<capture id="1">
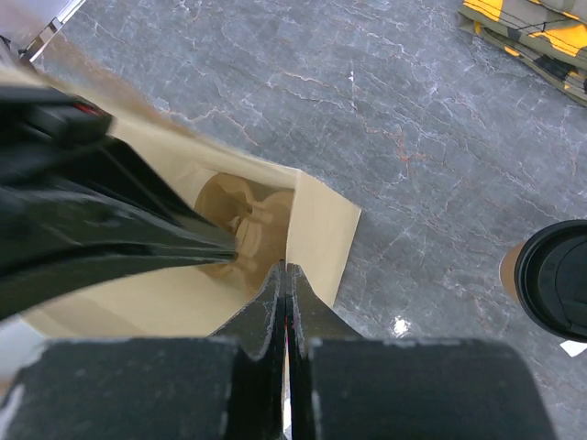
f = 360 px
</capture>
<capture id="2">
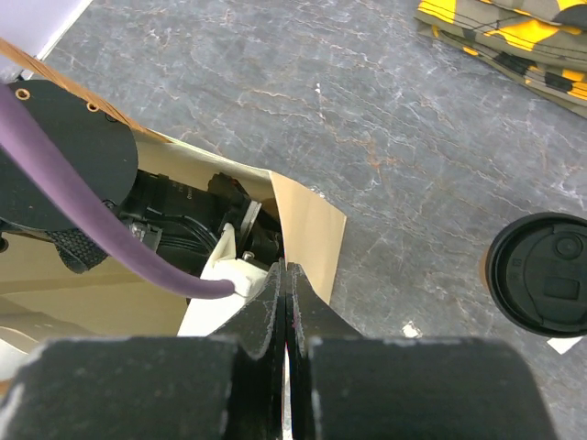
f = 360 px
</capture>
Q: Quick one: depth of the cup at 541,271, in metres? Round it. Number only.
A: 0.25
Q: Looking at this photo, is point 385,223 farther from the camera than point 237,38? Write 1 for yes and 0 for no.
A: 0
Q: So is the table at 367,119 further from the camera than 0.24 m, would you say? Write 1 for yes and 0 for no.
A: 1
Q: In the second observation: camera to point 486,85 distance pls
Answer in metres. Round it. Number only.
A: 0.37
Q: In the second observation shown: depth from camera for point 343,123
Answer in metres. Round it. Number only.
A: 0.41
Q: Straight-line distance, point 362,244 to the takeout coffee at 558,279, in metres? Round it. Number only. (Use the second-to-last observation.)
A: 0.18
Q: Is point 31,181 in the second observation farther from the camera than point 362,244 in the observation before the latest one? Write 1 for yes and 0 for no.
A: 0
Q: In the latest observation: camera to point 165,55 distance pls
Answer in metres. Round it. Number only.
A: 0.48
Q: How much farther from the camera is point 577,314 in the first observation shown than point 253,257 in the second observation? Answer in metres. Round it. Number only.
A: 0.04
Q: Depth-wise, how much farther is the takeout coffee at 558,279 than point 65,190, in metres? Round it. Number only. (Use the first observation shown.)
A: 0.14
